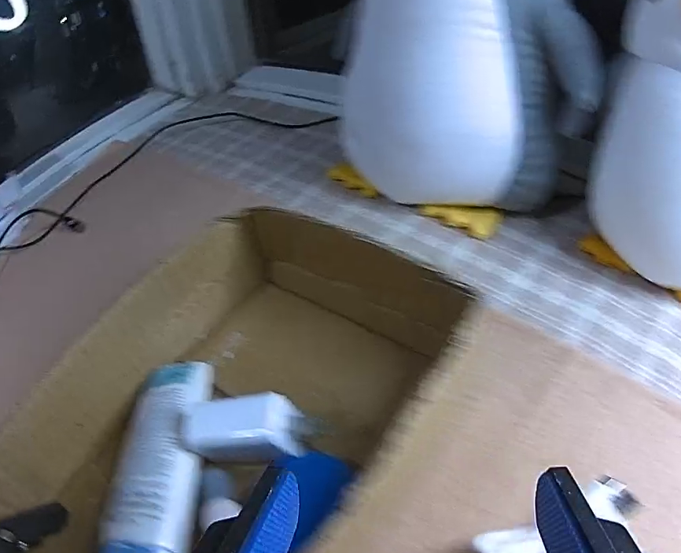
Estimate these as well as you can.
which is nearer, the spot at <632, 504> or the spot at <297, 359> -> The closer one is the spot at <632, 504>.
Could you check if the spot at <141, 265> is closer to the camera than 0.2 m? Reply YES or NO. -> NO
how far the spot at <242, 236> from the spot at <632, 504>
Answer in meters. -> They're about 0.262 m apart.
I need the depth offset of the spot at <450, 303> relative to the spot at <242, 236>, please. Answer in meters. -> My estimate is -0.081 m.
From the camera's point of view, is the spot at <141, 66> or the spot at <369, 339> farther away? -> The spot at <141, 66> is deeper.
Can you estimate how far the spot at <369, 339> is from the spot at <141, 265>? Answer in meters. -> It comes to 0.211 m.
